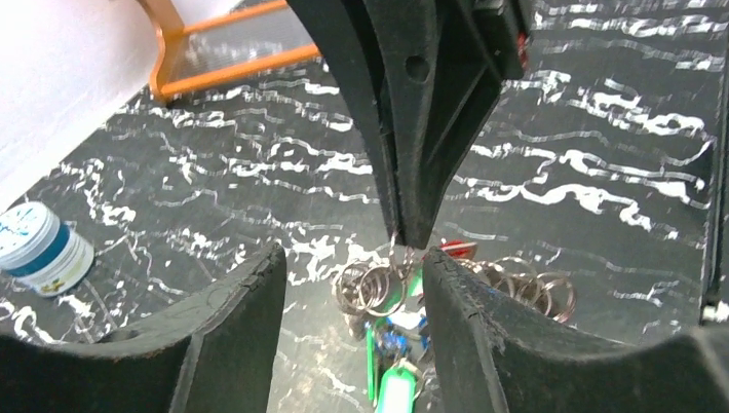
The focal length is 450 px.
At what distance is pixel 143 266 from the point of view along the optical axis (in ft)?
1.39

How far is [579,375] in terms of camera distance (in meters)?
0.05

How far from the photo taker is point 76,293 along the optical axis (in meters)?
0.42

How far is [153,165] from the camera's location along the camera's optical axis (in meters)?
0.53

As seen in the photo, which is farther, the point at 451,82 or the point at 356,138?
the point at 356,138

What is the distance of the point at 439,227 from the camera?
1.235 ft

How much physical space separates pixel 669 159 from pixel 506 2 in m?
0.30

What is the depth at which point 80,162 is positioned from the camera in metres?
0.57

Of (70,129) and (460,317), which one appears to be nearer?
(460,317)

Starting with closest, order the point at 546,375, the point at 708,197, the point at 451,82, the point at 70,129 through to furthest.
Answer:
the point at 546,375 → the point at 451,82 → the point at 708,197 → the point at 70,129

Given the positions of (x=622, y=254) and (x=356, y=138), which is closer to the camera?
(x=622, y=254)

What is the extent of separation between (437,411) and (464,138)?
0.19 meters

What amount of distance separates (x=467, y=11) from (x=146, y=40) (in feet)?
2.18

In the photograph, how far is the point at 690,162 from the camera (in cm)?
36.1

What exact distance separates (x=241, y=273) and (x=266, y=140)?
1.356 feet

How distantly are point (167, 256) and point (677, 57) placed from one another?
0.54 metres

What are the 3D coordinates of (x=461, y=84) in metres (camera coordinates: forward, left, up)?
(0.172, -0.038, 0.047)

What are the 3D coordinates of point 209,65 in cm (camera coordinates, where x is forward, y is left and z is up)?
(63.6, 22.4, 20.5)

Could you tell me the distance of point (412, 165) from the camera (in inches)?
6.40

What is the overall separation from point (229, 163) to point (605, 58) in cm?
42.1

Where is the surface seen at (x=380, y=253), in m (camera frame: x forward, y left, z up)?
(0.373, -0.013, -0.039)

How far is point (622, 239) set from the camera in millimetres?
333

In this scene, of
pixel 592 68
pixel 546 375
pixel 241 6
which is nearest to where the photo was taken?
pixel 546 375
